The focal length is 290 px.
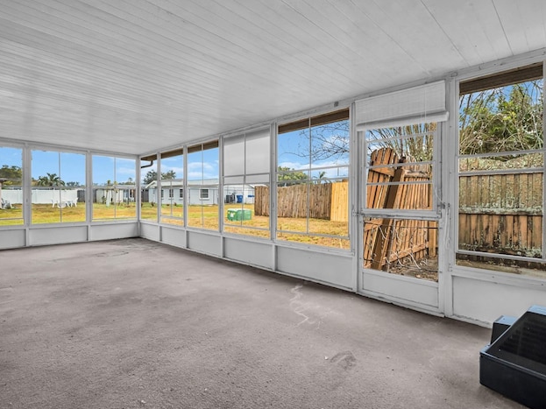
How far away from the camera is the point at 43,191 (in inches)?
295

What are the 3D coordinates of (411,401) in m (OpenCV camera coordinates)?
(0.90, 1.28, 1.87)

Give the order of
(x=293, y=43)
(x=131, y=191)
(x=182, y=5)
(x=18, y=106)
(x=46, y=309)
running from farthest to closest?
(x=131, y=191) > (x=18, y=106) > (x=46, y=309) > (x=293, y=43) > (x=182, y=5)

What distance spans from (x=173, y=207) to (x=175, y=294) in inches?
170

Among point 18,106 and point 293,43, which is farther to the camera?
point 18,106

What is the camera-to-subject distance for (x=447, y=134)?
3.18 metres

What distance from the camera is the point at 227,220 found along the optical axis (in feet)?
20.5

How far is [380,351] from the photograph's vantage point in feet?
8.09

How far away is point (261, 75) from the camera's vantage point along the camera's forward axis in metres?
3.31

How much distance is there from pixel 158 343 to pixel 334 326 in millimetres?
1706

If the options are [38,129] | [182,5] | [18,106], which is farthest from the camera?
[38,129]

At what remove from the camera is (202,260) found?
6071 millimetres

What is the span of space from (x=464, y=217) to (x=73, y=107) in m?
5.65

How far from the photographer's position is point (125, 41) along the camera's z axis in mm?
2569

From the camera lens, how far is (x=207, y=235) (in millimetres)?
6708

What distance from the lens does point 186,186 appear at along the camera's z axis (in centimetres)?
739

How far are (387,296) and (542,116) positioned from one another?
247 centimetres

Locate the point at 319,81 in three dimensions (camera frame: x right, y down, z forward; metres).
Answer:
(0.56, -1.49, 3.45)

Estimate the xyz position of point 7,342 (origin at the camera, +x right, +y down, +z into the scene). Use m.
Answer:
(-2.38, 1.24, 2.59)

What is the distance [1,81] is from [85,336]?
3.17m

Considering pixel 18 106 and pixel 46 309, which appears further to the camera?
pixel 18 106

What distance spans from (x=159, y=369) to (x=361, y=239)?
9.14 feet

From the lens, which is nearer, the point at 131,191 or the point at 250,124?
the point at 250,124
